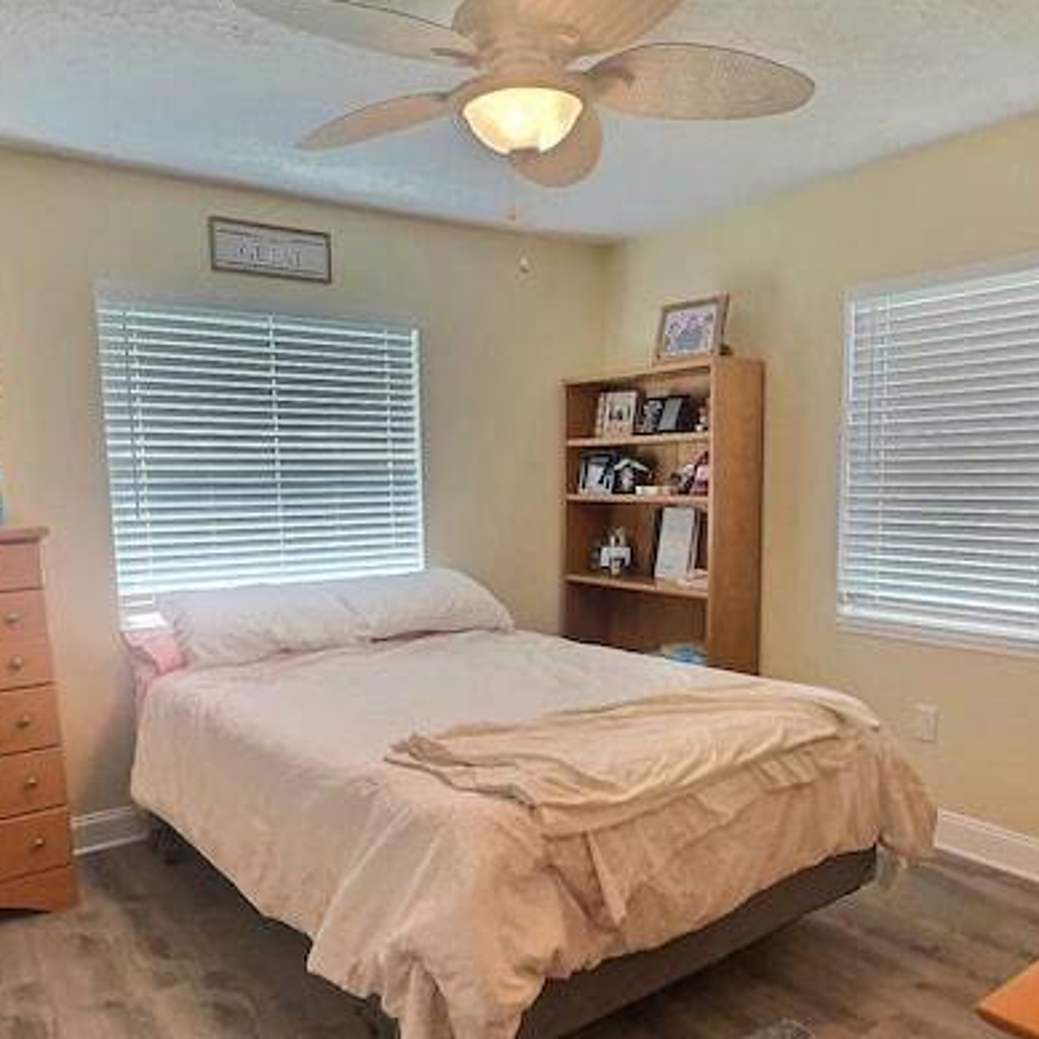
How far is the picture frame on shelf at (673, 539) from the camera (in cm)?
381.4
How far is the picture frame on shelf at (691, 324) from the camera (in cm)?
363.1
